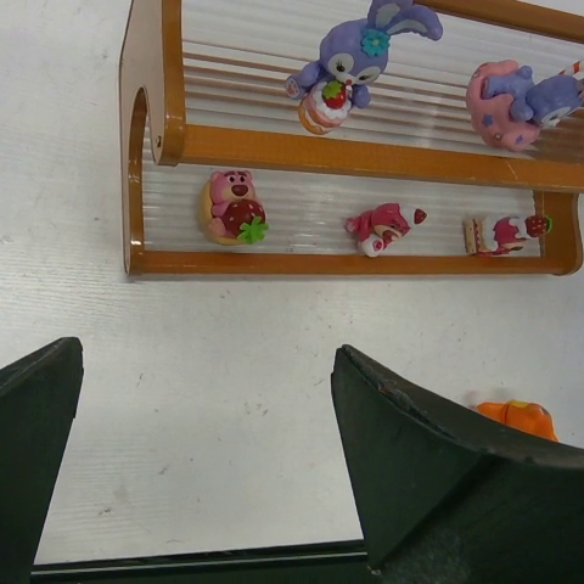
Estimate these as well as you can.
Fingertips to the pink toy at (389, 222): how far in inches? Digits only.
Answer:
12.6
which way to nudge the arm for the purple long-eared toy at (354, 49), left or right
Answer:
right
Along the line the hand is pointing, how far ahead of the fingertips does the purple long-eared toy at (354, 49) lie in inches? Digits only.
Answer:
6.6
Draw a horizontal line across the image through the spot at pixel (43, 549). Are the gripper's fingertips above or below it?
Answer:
above
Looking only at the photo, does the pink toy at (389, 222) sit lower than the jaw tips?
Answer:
no
